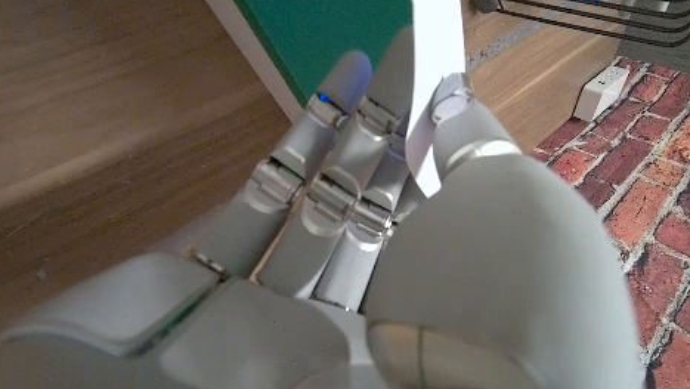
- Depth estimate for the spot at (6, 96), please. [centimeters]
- Around 19.8 cm.
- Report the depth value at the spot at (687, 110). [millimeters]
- Roughly 710 mm.
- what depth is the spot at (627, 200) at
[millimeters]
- 566 mm, roughly.
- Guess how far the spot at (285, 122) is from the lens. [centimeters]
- About 30.5 cm from the camera.
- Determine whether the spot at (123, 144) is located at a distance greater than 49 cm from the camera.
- No
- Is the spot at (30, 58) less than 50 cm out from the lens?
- Yes
